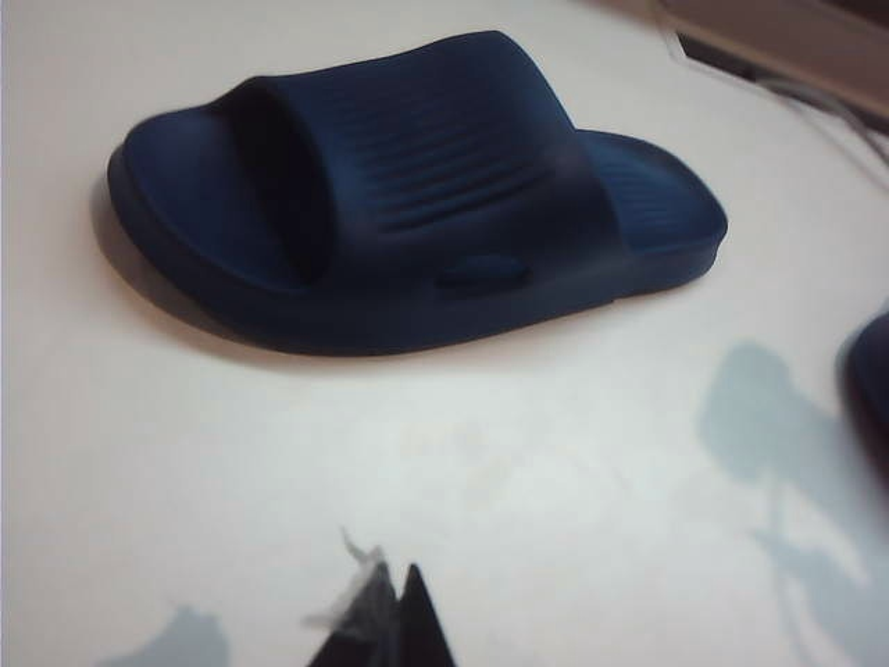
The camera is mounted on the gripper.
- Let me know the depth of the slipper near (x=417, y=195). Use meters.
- 0.202 meters
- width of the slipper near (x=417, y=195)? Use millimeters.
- 107 millimeters
